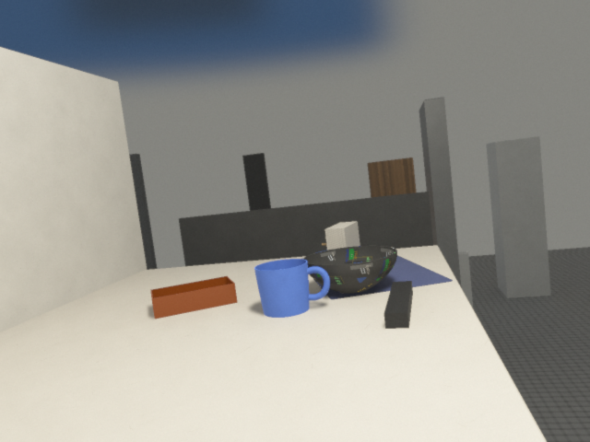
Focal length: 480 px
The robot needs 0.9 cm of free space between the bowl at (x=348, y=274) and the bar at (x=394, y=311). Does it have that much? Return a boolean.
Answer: True
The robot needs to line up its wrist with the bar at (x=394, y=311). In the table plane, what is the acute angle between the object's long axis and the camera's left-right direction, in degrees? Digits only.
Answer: 74
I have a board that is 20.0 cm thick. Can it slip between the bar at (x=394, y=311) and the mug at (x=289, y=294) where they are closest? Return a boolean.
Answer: False
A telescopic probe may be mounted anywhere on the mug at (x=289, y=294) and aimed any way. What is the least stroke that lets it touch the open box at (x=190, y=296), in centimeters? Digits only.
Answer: 8.4
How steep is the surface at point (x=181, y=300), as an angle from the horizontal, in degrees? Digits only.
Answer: 90
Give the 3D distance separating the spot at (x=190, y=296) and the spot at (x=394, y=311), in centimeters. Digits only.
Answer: 36.6
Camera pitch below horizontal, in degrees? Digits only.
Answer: 6
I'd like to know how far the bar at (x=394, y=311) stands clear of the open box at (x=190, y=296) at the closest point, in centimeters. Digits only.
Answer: 27.2
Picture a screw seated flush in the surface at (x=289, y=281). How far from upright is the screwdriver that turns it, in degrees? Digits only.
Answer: 86
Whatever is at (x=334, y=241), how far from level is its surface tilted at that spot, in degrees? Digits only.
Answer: 90
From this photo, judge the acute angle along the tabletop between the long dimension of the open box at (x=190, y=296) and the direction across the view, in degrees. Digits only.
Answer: 18
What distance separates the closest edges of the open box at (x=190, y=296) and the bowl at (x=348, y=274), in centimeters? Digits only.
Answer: 12.5
